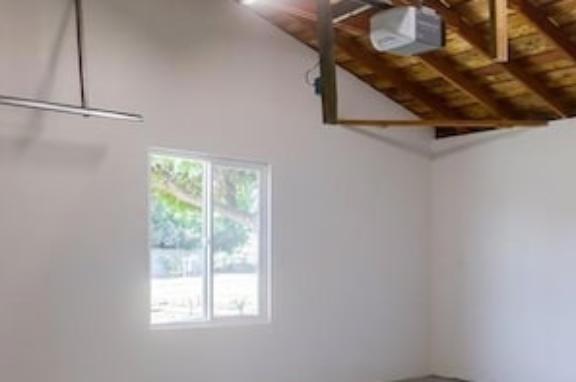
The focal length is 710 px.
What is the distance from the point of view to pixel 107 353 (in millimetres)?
6213

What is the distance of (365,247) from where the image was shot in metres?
7.93

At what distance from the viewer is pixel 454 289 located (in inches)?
322

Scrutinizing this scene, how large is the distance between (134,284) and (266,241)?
1451 mm

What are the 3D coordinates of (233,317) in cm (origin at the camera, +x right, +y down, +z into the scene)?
(-52, 126, 706)

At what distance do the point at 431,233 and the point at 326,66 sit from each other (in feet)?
16.8

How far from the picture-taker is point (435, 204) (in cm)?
850

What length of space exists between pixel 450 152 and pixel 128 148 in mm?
3810

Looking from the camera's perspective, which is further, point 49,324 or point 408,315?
point 408,315

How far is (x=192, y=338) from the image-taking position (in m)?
6.68

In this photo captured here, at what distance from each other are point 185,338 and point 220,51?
2772mm

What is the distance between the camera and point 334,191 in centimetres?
777

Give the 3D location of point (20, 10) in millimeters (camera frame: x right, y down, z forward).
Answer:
(-2108, -1422, 6143)

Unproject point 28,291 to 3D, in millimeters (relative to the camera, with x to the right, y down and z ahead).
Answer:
(-2047, 819, 5907)

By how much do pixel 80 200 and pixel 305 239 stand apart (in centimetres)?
233

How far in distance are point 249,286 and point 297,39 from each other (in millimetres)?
2638

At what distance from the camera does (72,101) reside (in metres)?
6.30

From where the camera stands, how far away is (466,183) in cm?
814

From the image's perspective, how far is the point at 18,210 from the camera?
5.95 metres

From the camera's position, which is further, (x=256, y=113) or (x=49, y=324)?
(x=256, y=113)

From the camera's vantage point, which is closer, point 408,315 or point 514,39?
point 514,39
